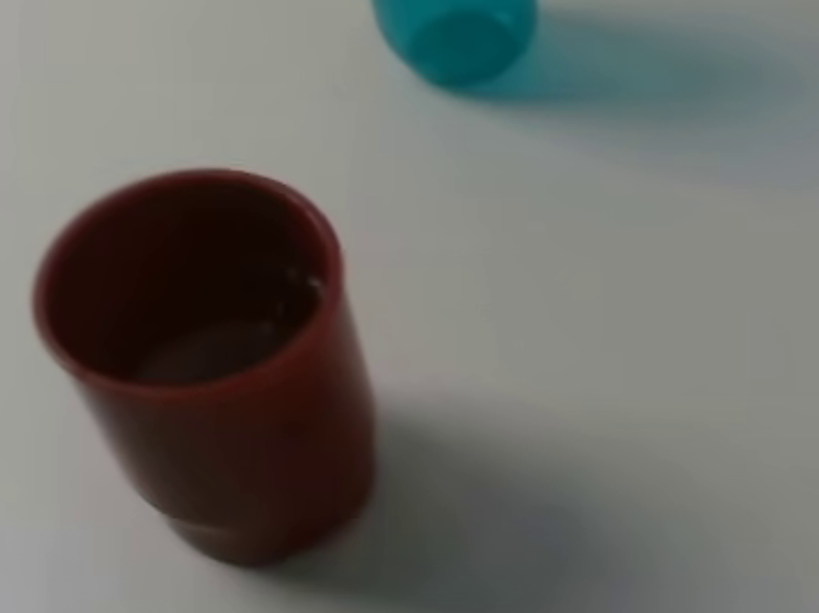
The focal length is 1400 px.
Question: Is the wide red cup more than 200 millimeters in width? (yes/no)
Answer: No

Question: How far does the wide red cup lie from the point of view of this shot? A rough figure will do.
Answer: Somewhere near 407 millimeters.

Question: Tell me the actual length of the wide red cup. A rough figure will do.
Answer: around 111 millimeters

